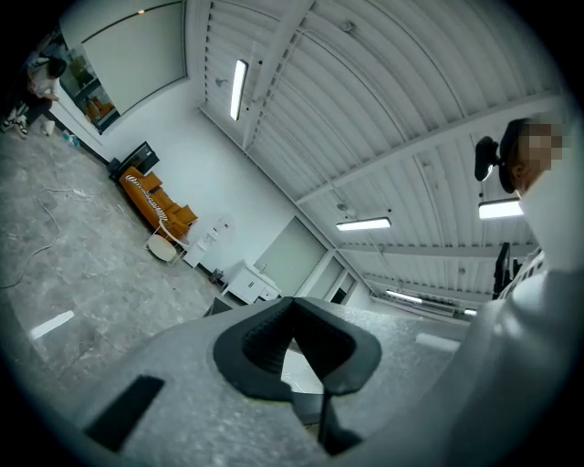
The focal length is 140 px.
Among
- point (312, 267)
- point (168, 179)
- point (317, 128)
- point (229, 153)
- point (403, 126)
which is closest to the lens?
point (403, 126)

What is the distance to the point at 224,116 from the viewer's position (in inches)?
108.41

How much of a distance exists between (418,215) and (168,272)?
3.95m

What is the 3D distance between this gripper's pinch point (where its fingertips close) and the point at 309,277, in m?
4.17

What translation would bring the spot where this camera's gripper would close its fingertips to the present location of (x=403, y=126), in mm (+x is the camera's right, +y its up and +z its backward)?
(1238, 1224, -961)

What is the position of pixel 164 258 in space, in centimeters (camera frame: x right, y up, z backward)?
(-195.5, -43.2, -164.5)

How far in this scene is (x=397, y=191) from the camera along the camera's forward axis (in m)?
1.78

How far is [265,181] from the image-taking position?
11.525 feet

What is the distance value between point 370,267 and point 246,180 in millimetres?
4517

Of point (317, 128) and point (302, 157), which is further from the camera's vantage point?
point (302, 157)

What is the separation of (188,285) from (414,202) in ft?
12.12

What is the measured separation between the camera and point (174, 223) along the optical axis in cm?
213.8

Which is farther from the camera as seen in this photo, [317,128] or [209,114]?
[209,114]

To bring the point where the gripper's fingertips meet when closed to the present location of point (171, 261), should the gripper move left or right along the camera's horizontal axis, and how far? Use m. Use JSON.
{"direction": "left", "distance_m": 2.097}

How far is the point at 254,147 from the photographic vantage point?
314.0cm

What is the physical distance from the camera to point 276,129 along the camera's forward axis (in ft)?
7.47

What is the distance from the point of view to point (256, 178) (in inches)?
134.22

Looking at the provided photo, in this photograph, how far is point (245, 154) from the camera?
10.815 ft

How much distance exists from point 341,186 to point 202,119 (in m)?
4.06

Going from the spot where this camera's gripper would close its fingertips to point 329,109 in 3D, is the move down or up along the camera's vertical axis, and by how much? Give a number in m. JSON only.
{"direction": "up", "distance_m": 1.676}

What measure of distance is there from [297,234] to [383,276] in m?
3.19

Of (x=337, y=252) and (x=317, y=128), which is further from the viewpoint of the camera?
(x=337, y=252)

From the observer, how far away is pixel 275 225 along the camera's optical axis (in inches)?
140.43

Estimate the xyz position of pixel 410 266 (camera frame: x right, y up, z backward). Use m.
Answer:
(2.906, -0.902, -2.753)

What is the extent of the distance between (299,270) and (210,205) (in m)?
2.92

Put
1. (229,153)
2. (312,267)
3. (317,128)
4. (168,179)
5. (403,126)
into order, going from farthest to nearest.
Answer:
(312,267) > (229,153) > (168,179) > (317,128) > (403,126)

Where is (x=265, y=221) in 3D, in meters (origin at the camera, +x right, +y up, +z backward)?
(-0.676, 0.236, -3.462)
